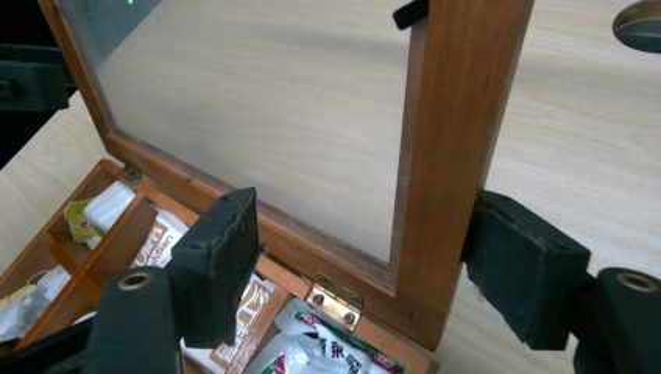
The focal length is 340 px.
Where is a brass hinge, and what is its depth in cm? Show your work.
Position in the image: (331, 299)
Endpoints: (313, 286), (360, 317)
Apparent span = √((360 − 313)² + (317 − 286)²) = 56 px
Real span ≈ 2.4 cm
Distance = focal length × real span / apparent span = 340 × 2.4 / 56 = 14.6 cm
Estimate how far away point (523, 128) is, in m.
0.203
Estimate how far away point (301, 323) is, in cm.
14.6
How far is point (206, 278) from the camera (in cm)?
6.7
